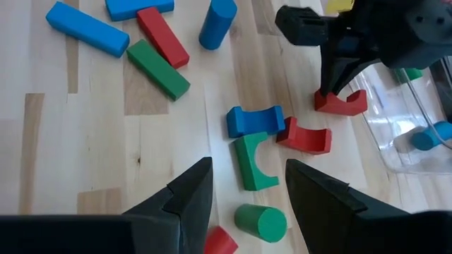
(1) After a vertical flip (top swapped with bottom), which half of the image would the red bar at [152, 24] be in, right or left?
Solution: Left
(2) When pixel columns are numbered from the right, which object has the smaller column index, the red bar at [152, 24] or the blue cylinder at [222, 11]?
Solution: The blue cylinder
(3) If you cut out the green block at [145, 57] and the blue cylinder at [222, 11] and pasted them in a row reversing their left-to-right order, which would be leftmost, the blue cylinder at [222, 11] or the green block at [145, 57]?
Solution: The blue cylinder
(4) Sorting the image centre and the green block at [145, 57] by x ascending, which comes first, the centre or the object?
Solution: The object
